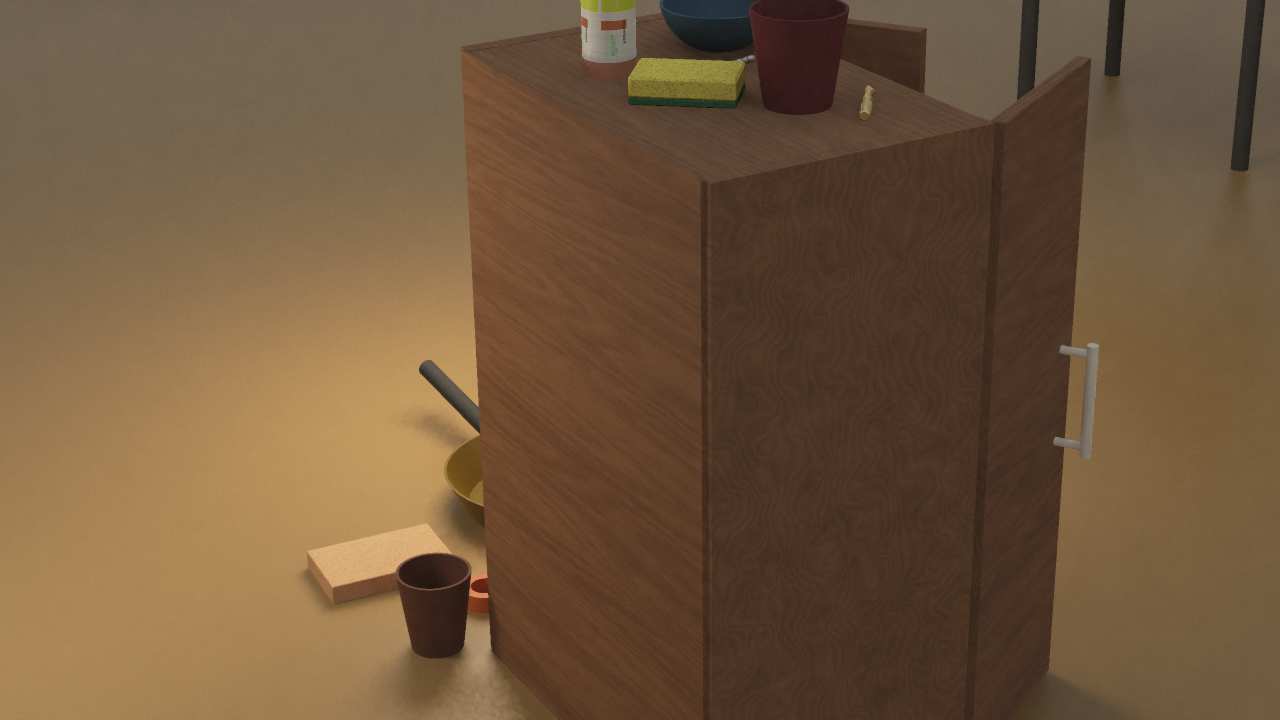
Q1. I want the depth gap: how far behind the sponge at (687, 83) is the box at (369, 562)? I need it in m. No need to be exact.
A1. 0.6

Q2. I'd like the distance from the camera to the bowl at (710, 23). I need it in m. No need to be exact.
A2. 2.0

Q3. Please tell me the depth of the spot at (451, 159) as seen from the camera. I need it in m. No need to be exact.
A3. 3.7

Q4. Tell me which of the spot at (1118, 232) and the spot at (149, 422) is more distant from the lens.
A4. spot at (1118, 232)

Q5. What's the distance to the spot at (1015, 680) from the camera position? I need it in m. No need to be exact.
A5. 2.1

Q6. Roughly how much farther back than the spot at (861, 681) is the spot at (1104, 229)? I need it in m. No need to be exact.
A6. 1.4

